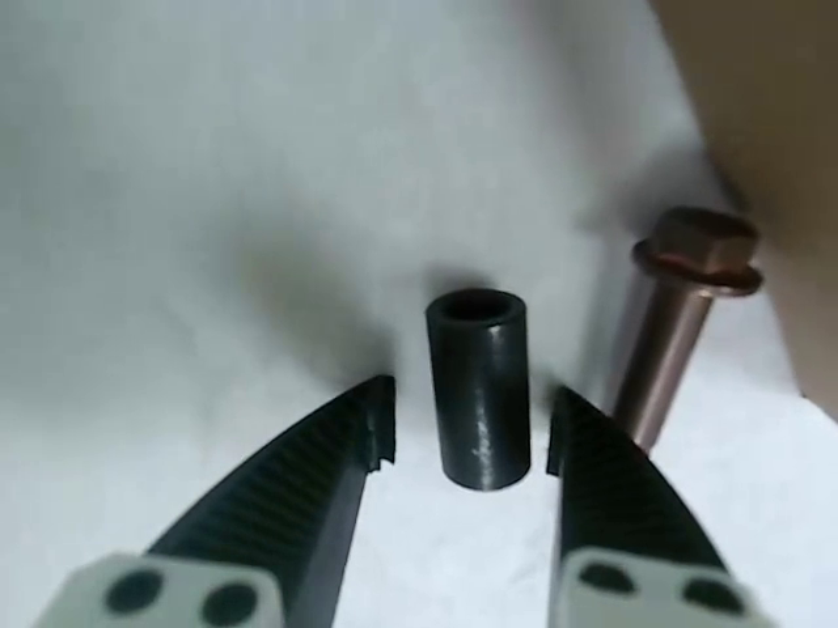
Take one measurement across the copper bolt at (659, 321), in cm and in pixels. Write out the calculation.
True size ≈ 3.9 cm
Opposite edges: (620, 381), (731, 215)
Size in the image = sqrt((731 - 620)^2 + (381 - 215)^2) = 200 px
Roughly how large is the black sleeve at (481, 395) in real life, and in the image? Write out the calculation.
True size ≈ 4.1 cm
Opposite edges: (474, 288), (488, 490)
Size in the image = sqrt((488 - 474)^2 + (490 - 288)^2) = 202 px
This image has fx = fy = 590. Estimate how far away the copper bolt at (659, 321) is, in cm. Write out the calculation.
Distance from the camera = focal length * true size / size in the image = 590 * 3.9 / 200 = 11.5 cm
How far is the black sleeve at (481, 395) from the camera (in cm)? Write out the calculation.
Distance from the camera = focal length * true size / size in the image = 590 * 4.1 / 202 = 12.0 cm
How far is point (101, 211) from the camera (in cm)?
10.7
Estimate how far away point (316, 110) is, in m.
0.102
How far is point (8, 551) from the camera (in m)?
0.137
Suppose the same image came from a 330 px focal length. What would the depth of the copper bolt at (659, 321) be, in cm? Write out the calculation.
Distance from the camera = focal length * true size / size in the image = 330 * 3.9 / 200 = 6.4 cm
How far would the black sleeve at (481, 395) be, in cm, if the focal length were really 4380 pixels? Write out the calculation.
Distance from the camera = focal length * true size / size in the image = 4380 * 4.1 / 202 = 88.9 cm
